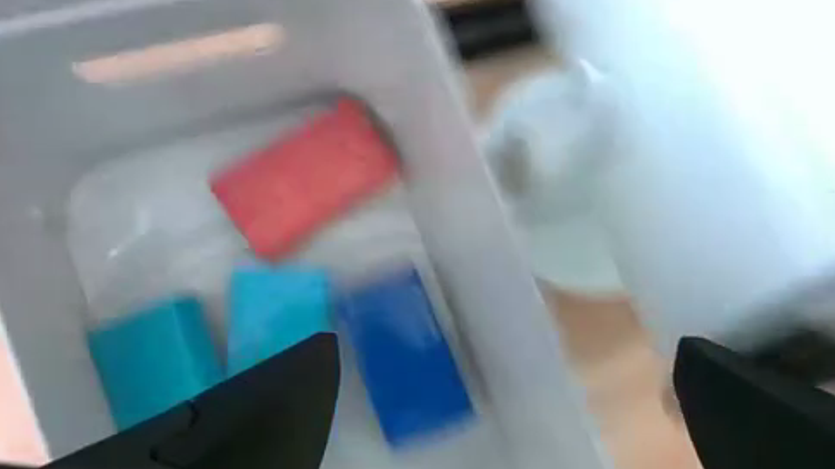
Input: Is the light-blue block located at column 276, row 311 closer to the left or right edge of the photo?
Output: left
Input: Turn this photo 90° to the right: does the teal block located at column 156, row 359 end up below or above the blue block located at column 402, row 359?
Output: above
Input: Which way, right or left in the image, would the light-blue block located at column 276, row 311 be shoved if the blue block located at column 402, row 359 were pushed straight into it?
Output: left
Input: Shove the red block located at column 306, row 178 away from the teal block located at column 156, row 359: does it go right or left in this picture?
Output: right
